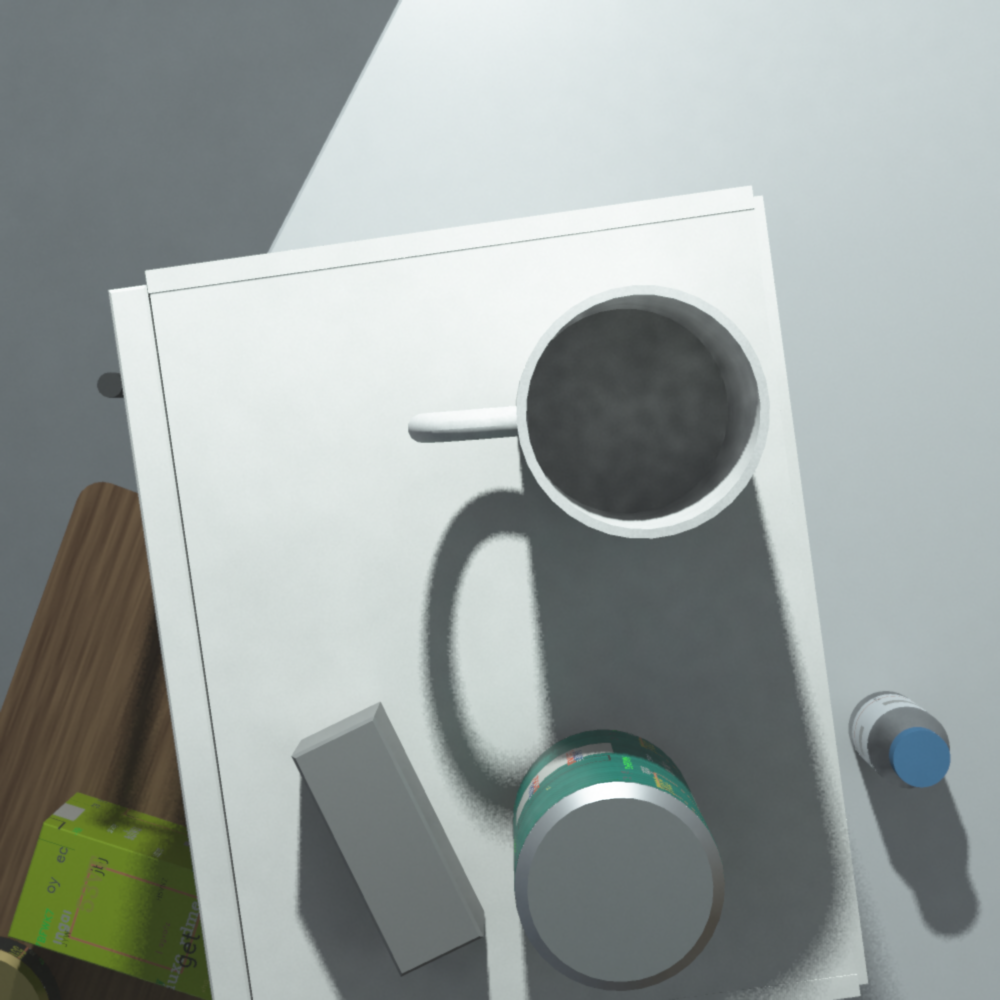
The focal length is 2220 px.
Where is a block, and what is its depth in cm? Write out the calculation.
Location: (390, 839)
Edge pixels: (333, 724), (446, 953)
Size in the image = sqrt((446 - 333)^2 + (953 - 724)^2) = 255 px
Real size: about 9.0 cm
Depth = focal length * real size / size in the image = 2220 * 9.0 / 255 = 78.4 cm
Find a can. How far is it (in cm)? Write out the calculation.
Location: (613, 862)
Edge pixels: (516, 906), (702, 817)
Size in the image = sqrt((702 - 516)^2 + (906 - 817)^2) = 206 px
Real size: about 6.5 cm
Depth = focal length * real size / size in the image = 2220 * 6.5 / 206 = 70.0 cm
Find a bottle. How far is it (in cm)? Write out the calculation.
Location: (900, 740)
Edge pixels: (873, 768), (928, 713)
Size in the image = sqrt((928 - 873)^2 + (768 - 713)^2) = 78 px
Real size: about 4.2 cm
Depth = focal length * real size / size in the image = 2220 * 4.2 / 78 = 119.5 cm
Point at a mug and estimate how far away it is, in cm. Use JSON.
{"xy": [632, 412], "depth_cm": 80.2}
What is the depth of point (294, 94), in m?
1.87
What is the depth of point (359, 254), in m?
0.80
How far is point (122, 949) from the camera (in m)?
1.18
